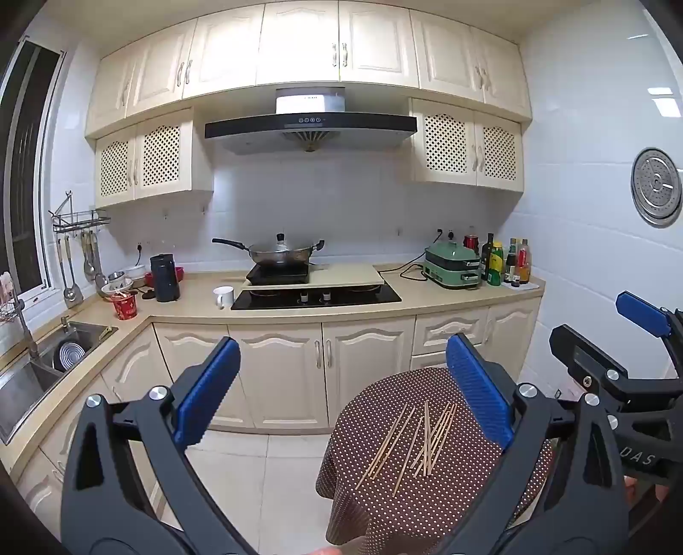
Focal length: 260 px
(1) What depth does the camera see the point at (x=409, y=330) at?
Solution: ~43.3in
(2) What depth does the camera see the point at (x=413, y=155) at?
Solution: ~45.9in
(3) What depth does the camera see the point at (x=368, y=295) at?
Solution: ~47.2in
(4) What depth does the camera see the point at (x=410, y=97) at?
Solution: ~42.6in
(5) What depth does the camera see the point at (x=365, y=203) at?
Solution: ~59.9in
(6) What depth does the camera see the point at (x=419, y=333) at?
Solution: ~43.7in
